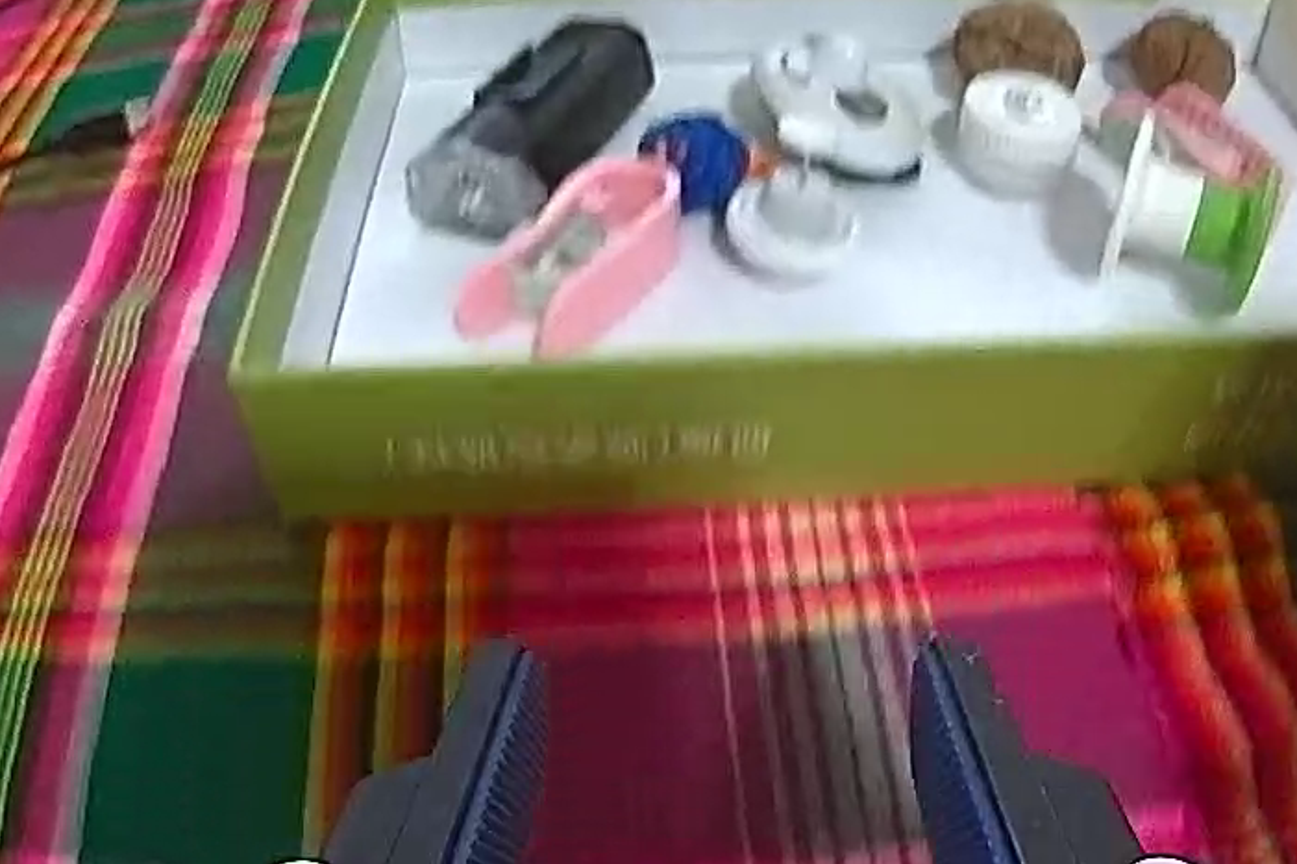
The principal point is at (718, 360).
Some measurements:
Q1. Can you work out the 3D position of the blue knot relative to the camera? Please use x right, y down, z forward and give the numbers in cm.
A1. (-0.5, -4.7, 22.2)

